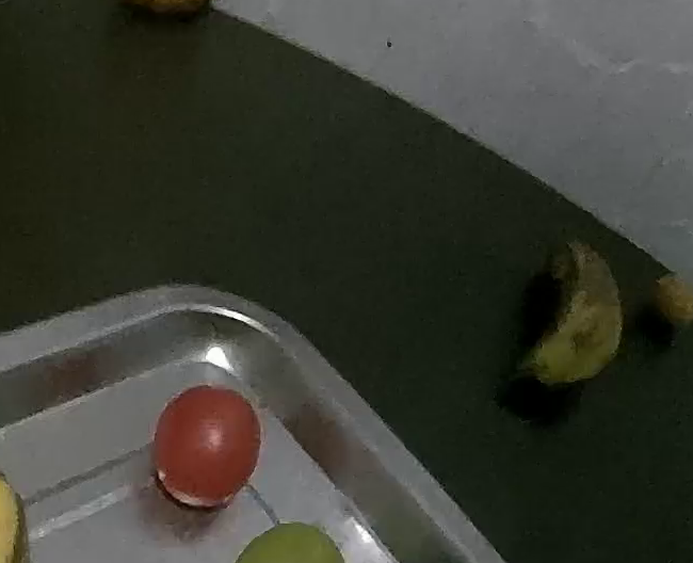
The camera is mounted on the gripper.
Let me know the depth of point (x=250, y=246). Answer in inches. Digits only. 12.2
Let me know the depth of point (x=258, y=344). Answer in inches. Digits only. 9.9
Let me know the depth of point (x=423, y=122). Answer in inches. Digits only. 18.1
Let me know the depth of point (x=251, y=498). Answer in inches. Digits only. 8.6
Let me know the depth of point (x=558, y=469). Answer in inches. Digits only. 11.1
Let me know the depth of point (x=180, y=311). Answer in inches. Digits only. 9.6
